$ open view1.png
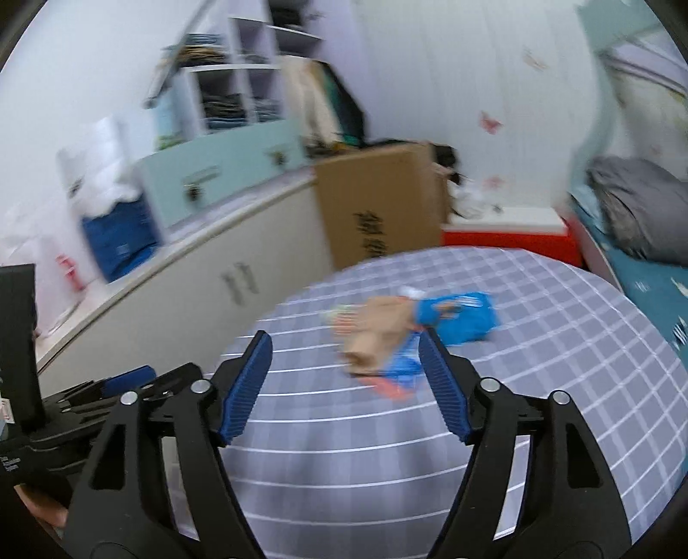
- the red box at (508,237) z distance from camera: 111.3 cm.
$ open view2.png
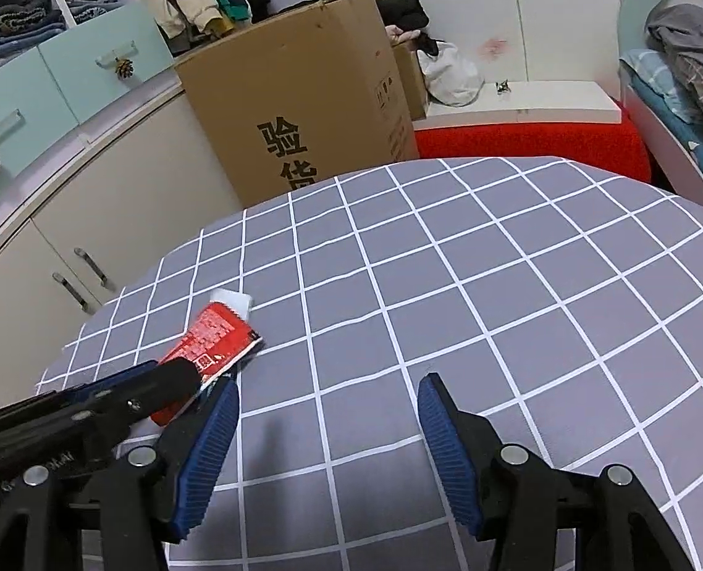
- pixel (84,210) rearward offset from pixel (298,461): 48.3 cm.
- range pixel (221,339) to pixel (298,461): 7.3 cm.
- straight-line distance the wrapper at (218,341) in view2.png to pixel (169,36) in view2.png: 107.5 cm.
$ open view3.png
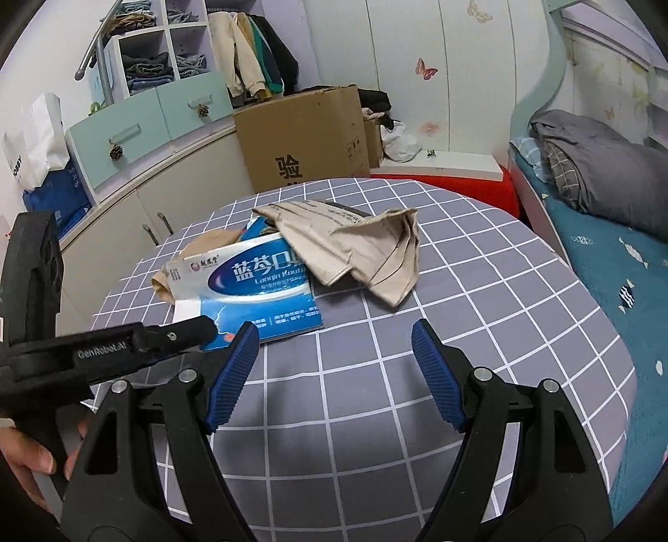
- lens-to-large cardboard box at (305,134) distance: 86.2 cm.
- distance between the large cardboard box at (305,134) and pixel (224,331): 85.5 cm.
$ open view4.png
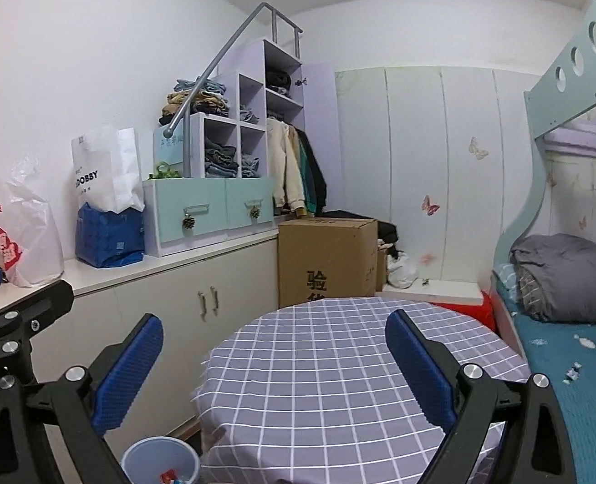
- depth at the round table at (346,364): 45.1 cm.
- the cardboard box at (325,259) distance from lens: 134.7 cm.
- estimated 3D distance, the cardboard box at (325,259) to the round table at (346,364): 90.6 cm.
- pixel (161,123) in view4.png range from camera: 123.9 cm.
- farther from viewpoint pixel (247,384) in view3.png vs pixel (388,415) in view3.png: Pixel (247,384) in view3.png.
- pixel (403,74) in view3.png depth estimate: 112.7 cm.
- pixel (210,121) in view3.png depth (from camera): 91.0 cm.
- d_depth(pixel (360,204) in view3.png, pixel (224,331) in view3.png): 14.0 cm.
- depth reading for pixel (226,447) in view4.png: 28.1 cm.
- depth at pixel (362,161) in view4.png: 186.7 cm.
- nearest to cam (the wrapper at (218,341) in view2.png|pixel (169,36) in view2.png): The wrapper at (218,341) in view2.png.
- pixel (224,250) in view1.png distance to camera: 76.8 cm.
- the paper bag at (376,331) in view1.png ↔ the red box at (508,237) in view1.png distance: 117.0 cm.
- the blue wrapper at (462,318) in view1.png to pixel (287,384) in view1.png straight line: 19.7 cm.
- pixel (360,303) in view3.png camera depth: 19.3 cm.
